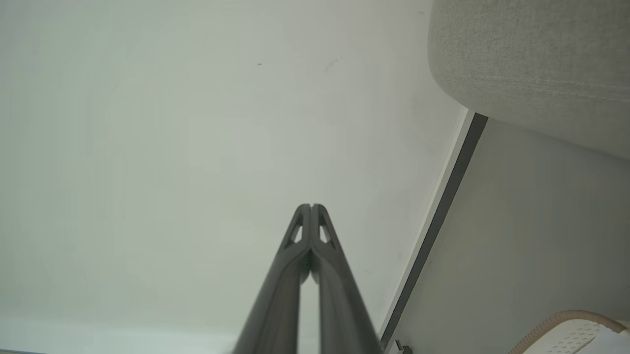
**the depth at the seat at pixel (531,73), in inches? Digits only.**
7.1

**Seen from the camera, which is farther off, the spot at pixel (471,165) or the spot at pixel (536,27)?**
spot at pixel (471,165)

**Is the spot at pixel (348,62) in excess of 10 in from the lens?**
Yes

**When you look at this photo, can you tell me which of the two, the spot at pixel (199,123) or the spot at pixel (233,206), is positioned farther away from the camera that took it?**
spot at pixel (233,206)

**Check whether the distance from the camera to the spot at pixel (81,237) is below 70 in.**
Yes

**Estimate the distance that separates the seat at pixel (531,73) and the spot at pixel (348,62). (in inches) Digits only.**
17.1

